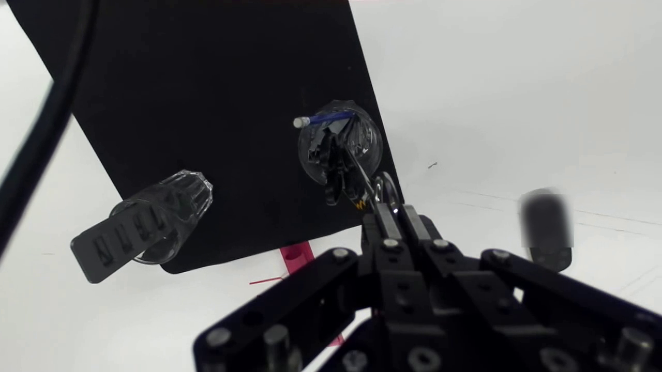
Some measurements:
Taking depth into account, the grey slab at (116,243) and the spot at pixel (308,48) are 295mm apart.
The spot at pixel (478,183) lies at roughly 456mm from the camera.
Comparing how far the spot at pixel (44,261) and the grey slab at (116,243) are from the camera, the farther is the spot at pixel (44,261).
